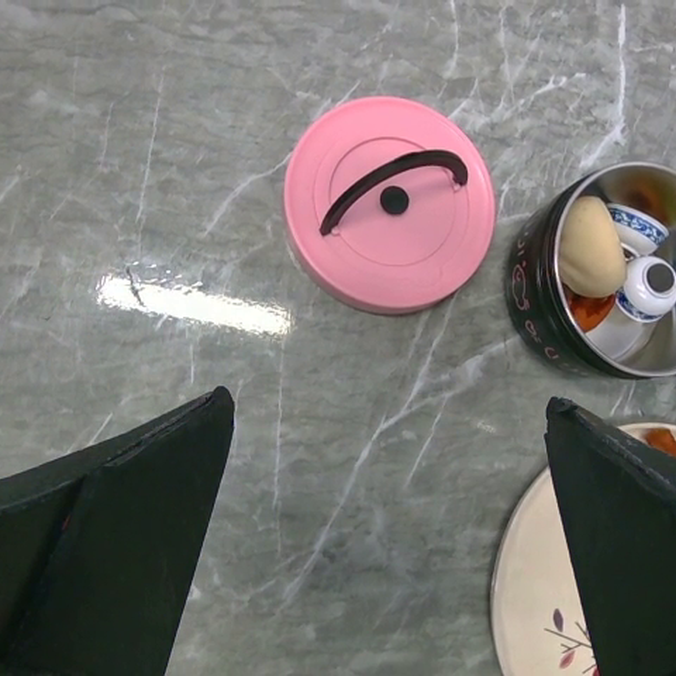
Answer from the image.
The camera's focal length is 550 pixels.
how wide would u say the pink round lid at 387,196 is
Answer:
12.1 cm
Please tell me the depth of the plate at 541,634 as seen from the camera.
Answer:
32.1 cm
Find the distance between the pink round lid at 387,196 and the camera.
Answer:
30.8 cm
